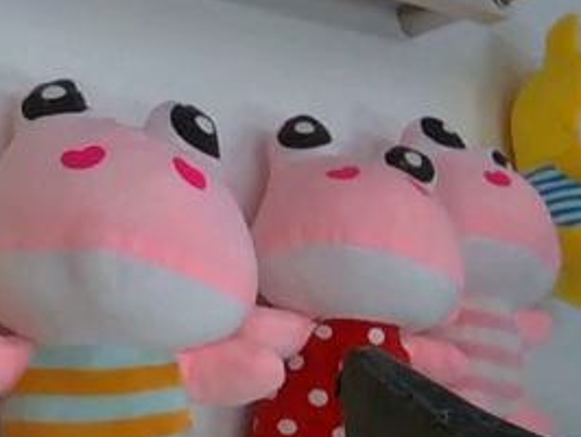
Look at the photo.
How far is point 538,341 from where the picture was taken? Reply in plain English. In camera coordinates, point 538,341 has a depth of 55.3 cm.
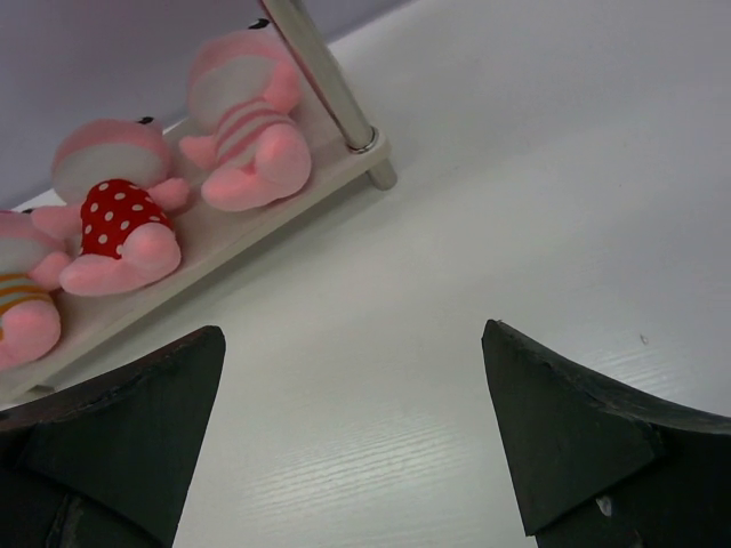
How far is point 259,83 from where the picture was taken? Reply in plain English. In camera coordinates, point 259,83 has a depth of 37.1 cm.
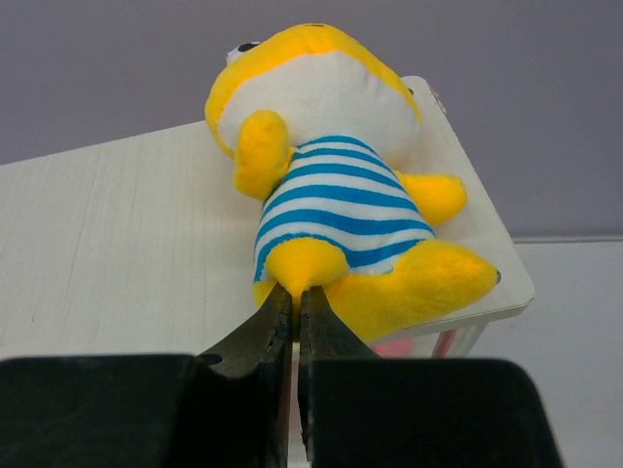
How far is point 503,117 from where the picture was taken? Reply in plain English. In camera coordinates, point 503,117 has a depth of 40.7 cm.
